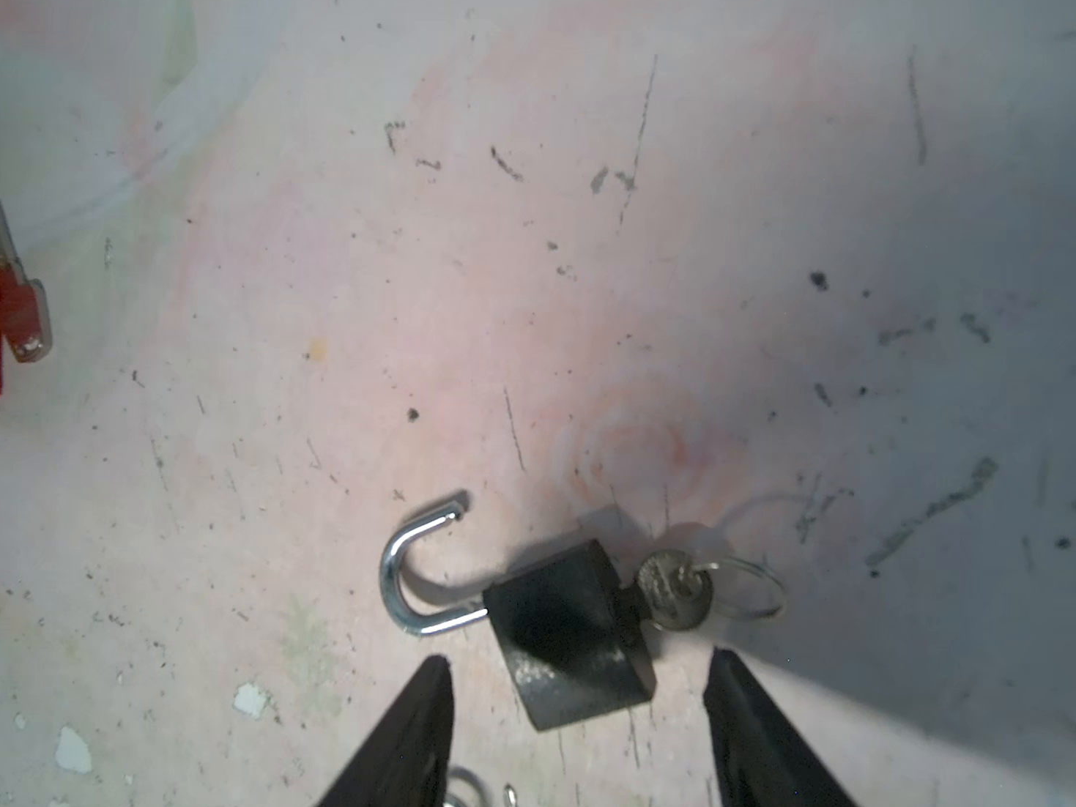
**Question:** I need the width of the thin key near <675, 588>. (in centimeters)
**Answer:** 1.5cm.

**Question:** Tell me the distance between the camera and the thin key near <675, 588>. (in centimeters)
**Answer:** 10.5cm.

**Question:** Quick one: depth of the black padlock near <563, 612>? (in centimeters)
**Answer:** 10.4cm.

